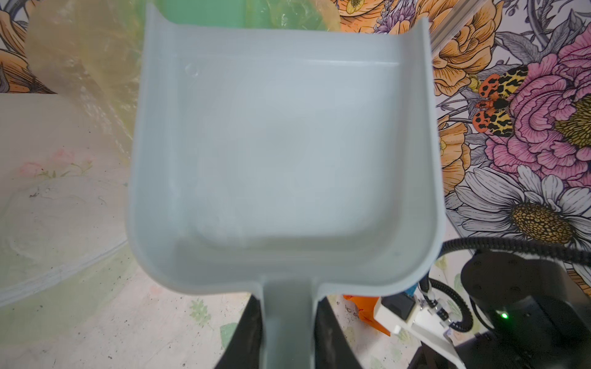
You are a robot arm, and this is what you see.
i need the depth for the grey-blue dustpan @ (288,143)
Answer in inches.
4.0 inches

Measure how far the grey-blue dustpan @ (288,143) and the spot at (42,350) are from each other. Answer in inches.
13.9 inches

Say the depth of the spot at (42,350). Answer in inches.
8.9 inches

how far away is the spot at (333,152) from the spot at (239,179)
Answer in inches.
1.9 inches

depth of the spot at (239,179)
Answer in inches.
3.9 inches

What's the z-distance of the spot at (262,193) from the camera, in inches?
3.9 inches

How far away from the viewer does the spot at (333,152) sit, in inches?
4.0 inches

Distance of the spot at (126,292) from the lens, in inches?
10.8 inches

